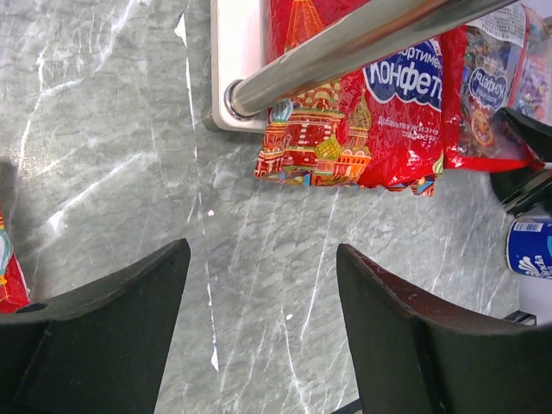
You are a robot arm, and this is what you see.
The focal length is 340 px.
From which side should air be blown at the white printed sticker located at (504, 23) to move it toward the photo's middle, right or left?
A. right
B. left
Answer: A
Which way should the red candy bag located at (363, 129) be pushed to move it toward the middle of the photo, right or left?
A. left
B. right
Answer: A
